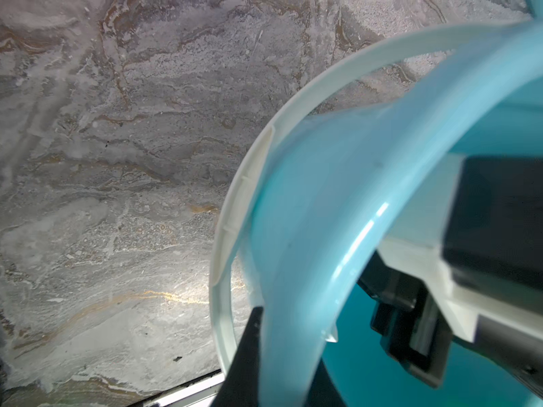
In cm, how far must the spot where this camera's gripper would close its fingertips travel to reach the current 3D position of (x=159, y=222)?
17.0

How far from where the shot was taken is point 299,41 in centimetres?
24.8

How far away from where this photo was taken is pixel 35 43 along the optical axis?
0.620 ft

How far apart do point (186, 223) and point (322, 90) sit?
17.4 cm

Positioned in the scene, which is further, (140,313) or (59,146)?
(140,313)

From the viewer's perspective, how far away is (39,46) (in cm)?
19.0

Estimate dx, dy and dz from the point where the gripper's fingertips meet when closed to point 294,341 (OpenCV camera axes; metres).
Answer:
(0.001, -0.016, -0.040)

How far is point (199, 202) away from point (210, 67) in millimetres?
126

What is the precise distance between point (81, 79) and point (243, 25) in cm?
15.5

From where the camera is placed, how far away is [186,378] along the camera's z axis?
237mm

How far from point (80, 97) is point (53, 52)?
36 millimetres

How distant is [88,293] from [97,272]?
19mm

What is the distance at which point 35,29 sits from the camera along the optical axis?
18.8 centimetres

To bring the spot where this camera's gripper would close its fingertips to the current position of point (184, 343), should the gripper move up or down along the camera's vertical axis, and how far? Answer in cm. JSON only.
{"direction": "down", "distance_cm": 8.2}

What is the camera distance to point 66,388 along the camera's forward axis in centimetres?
21.4

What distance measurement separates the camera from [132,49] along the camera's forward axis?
8.13 inches

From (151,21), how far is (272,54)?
0.115 m

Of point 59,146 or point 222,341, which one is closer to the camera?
point 222,341

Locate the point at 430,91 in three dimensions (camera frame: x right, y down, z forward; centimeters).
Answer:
(3.9, -2.6, 5.4)

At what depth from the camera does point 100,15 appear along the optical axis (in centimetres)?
19.7

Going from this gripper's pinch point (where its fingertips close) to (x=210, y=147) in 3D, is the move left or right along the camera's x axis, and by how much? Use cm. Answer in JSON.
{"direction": "left", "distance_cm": 6.5}

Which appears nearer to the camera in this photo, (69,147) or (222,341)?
(222,341)

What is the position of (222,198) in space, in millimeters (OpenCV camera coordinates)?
(-49, -5, 235)

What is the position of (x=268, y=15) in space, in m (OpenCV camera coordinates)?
(-0.002, -0.187, 0.237)

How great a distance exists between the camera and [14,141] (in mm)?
192
